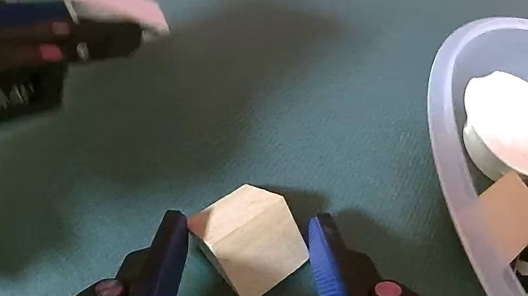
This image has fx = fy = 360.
(1) If something were placed exactly halfway between the wooden block @ (249, 236) and the tan block @ (515, 217), would it appear to the left of the wooden block @ (249, 236)?
Solution: no
(2) If the arm must approach the tan block @ (515, 217) from the side without crossing over the wooden block @ (249, 236) in the image, should it come from the right or left?
Solution: right
